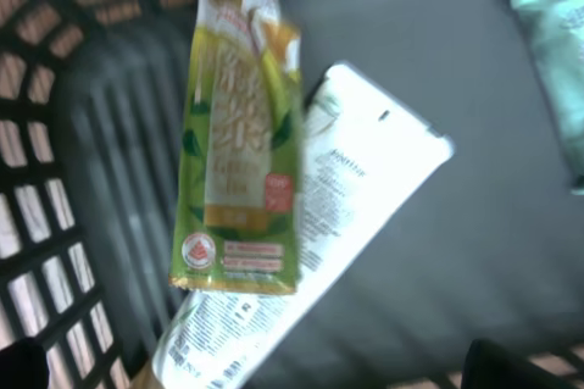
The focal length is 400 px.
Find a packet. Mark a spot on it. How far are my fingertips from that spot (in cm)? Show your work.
Where the fingertips would meet: pixel (244, 362), depth ~ 9.5 cm
Packet: pixel (239, 184), depth ~ 16.4 cm
Ahead = object depth - fingertip depth = 16.4 - 9.5 = 6.9 cm
Right of the fingertips ~ -0.3 cm
Down from the fingertips ~ -4.9 cm
Total distance = sqrt(ahead**2 + right**2 + down**2) = sqrt(6.9**2 + (-0.3)**2 + (-4.9)**2) = 8.5 cm
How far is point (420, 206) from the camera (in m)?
0.233
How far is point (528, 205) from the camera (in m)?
0.231
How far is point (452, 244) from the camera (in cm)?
23.7
